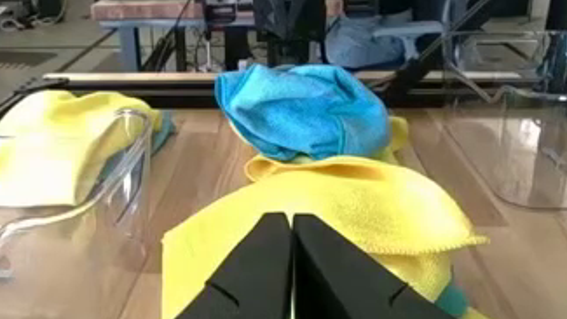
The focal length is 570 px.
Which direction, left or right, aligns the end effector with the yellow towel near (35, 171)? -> left
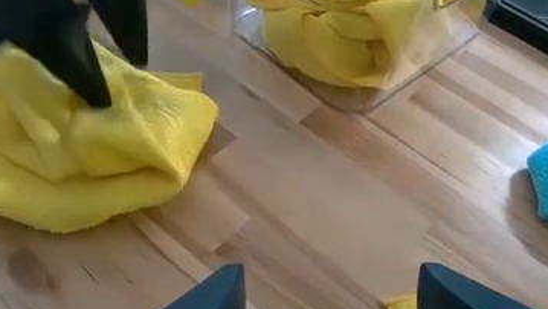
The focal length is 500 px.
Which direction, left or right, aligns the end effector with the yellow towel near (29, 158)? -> left
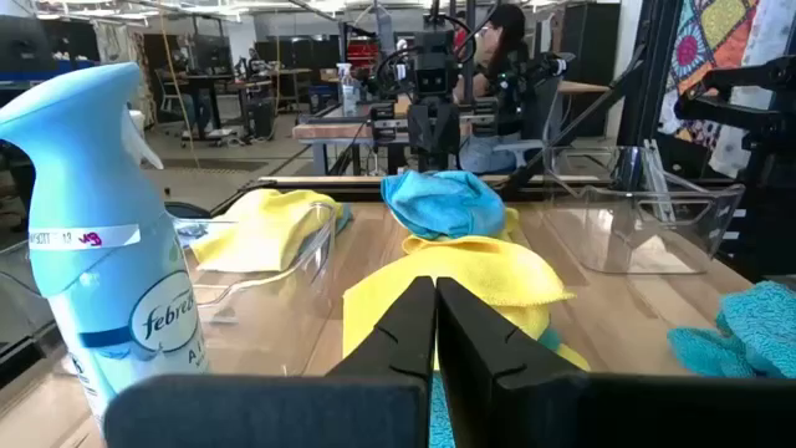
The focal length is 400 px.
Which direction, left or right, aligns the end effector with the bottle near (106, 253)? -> left
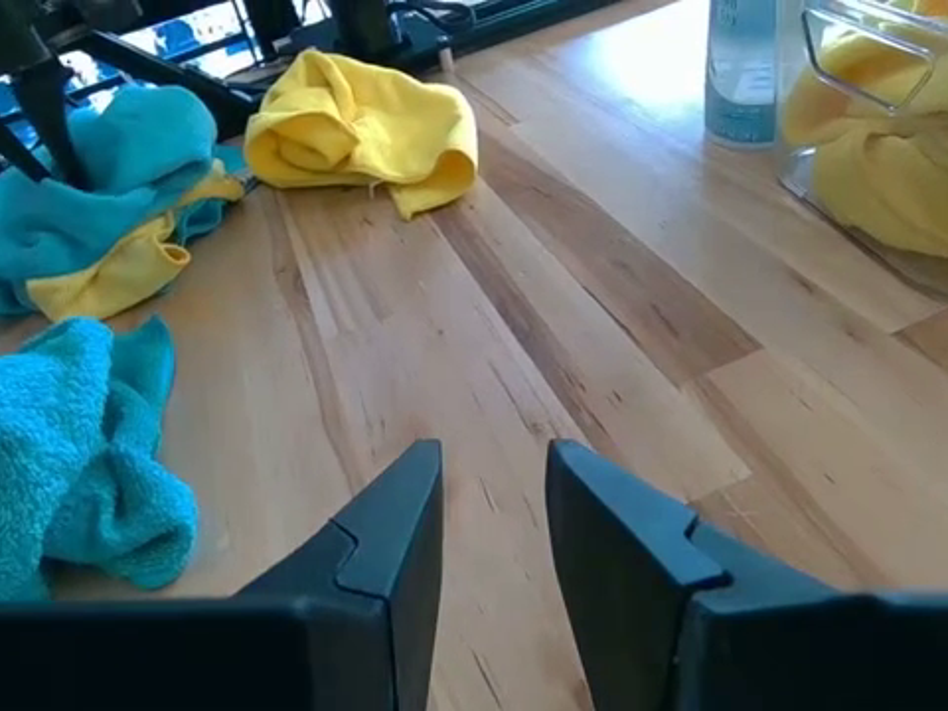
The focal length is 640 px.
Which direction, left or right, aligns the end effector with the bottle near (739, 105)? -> right
